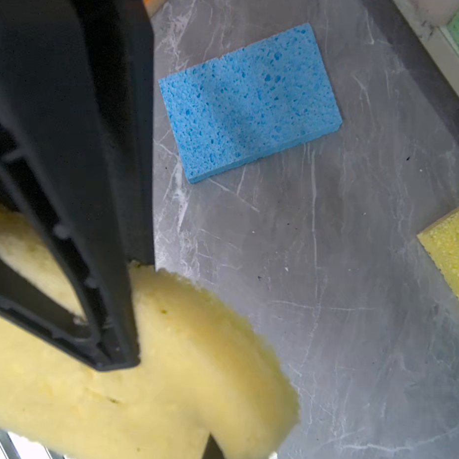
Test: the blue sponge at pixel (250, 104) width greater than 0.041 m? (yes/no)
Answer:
Yes
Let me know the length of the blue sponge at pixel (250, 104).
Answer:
0.119 m
